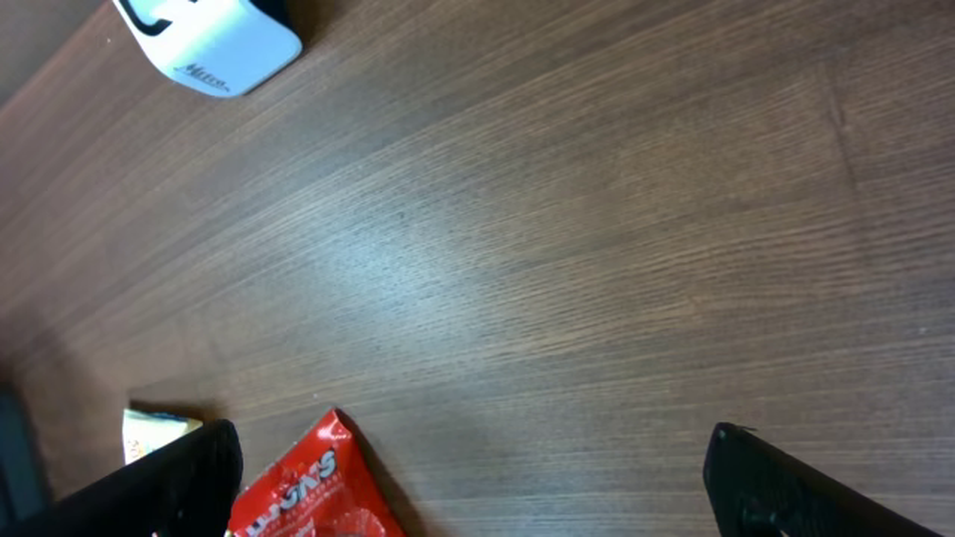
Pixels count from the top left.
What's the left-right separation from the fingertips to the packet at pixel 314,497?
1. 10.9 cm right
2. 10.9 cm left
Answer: 2
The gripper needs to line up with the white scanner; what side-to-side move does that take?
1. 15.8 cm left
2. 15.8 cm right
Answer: 1
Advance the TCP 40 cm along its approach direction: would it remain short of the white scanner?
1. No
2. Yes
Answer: 1
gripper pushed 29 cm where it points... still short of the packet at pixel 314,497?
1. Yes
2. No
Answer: 2
